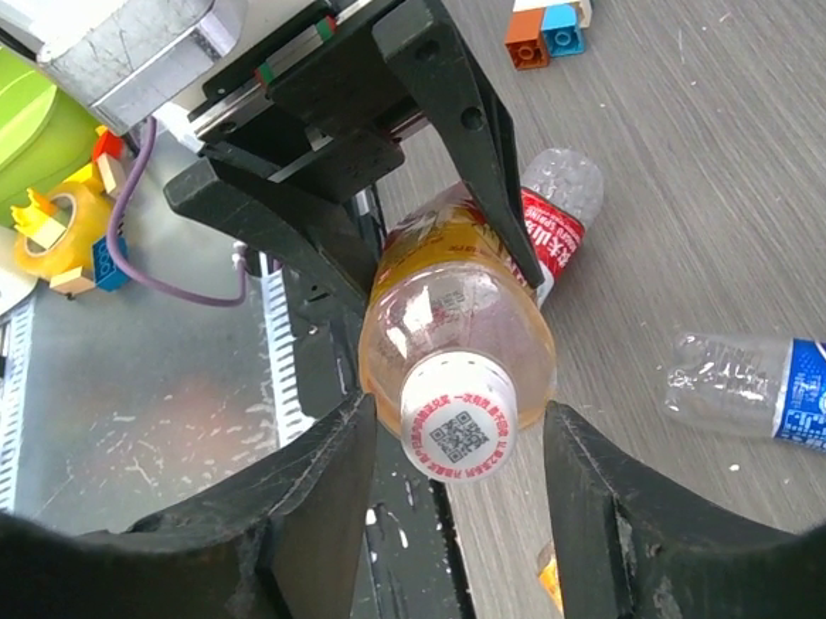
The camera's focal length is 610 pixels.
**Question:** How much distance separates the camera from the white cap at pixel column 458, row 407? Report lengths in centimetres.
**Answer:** approx. 14.5 centimetres

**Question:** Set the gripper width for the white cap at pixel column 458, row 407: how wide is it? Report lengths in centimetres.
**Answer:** approx. 2.9 centimetres

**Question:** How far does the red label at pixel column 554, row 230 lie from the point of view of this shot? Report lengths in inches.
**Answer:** approx. 17.0 inches

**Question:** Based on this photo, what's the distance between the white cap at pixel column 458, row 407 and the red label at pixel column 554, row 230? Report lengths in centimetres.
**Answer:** approx. 31.0 centimetres

